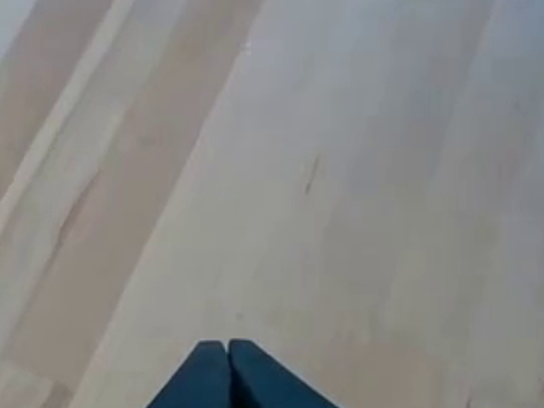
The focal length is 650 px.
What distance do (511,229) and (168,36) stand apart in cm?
24.6

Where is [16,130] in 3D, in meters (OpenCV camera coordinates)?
(-0.163, -0.048, 0.396)

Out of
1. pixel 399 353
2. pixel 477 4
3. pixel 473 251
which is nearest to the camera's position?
pixel 399 353

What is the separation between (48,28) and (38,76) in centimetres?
3.7

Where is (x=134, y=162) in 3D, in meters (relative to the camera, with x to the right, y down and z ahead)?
(-0.087, -0.026, 0.398)

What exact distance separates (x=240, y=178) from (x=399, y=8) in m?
0.164

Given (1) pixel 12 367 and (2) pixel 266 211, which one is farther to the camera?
(2) pixel 266 211

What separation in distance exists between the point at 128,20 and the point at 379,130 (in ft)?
0.591

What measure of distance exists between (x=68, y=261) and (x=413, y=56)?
258mm

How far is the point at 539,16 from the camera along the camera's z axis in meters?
0.471

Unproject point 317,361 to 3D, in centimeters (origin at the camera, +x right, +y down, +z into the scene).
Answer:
(2.5, 8.9, 36.8)

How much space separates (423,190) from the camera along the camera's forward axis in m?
0.415

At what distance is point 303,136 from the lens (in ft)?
1.373

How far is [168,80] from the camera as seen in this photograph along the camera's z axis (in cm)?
42.2

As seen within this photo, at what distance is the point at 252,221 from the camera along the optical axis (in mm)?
393

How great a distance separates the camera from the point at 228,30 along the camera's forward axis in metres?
0.441

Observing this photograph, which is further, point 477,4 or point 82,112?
point 477,4

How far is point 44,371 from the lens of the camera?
1.132 ft

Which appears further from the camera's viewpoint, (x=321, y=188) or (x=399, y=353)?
(x=321, y=188)

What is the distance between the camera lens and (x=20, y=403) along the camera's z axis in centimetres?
33.7

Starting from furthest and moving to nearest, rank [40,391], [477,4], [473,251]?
[477,4]
[473,251]
[40,391]

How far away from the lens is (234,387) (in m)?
0.086

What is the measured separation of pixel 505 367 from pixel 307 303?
0.114m
